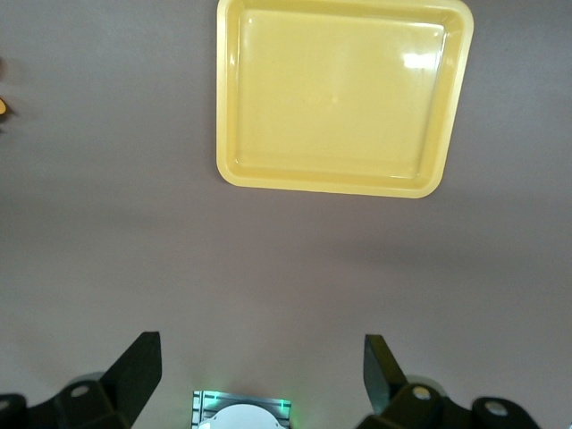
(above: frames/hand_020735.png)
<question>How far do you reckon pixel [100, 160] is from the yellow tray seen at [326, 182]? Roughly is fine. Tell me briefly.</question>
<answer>It comes to 35 cm.</answer>
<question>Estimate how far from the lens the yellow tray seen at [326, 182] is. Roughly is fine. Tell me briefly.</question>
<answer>Depth: 52 cm.</answer>
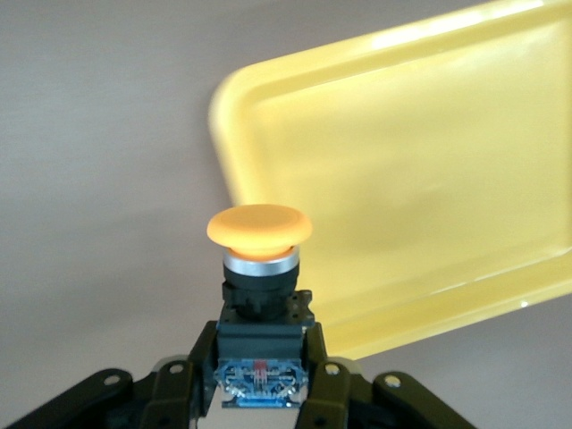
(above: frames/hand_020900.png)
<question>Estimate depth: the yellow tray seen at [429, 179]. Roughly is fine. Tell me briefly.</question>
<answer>Around 31 cm.</answer>
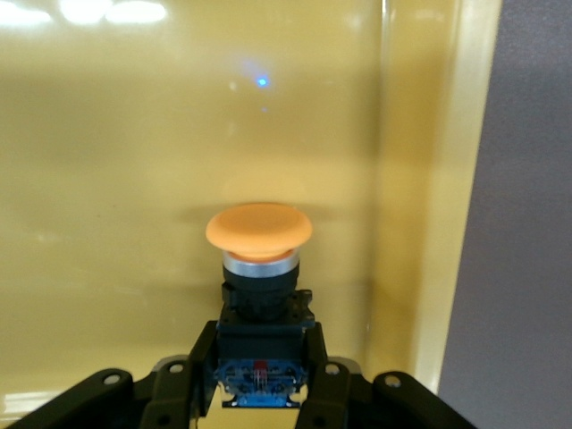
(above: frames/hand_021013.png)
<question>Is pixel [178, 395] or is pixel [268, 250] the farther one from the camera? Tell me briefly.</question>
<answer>The more distant is pixel [268, 250].</answer>
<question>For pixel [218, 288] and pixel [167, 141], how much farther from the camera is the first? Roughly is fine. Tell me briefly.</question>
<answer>3 cm.</answer>
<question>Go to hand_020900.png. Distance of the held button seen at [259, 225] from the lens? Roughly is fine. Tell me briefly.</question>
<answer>Depth: 13 cm.</answer>
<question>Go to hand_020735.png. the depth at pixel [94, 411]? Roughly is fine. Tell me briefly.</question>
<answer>Depth: 10 cm.</answer>
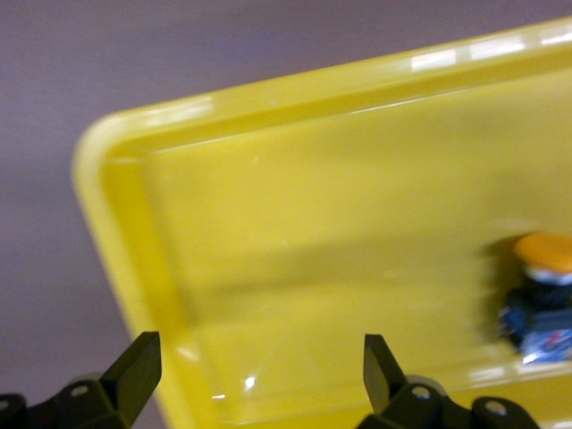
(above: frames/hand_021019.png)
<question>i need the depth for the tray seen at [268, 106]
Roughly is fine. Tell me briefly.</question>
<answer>The tray seen at [268, 106] sits about 18 cm away.</answer>
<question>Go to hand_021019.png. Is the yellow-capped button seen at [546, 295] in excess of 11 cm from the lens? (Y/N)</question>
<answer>Y</answer>
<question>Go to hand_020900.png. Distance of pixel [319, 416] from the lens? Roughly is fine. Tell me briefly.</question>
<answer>That's 9 cm.</answer>
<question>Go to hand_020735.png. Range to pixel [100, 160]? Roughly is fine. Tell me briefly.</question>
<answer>Around 53 cm.</answer>
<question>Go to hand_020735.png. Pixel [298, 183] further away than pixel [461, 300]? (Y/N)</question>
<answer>N</answer>
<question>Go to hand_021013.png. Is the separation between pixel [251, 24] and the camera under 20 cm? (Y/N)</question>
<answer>Y</answer>
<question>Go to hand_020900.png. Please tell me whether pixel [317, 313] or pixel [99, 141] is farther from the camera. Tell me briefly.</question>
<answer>I'd go with pixel [317, 313].</answer>
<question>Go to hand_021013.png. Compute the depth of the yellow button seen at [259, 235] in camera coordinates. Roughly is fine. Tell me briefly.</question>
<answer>Somewhere near 12 cm.</answer>
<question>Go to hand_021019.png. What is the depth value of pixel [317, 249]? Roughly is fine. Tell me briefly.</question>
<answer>It's 23 cm away.</answer>
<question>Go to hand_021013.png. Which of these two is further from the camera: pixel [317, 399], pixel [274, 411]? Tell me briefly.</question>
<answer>I think pixel [274, 411].</answer>
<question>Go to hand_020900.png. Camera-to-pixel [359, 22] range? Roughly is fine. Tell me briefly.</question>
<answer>That's 27 cm.</answer>
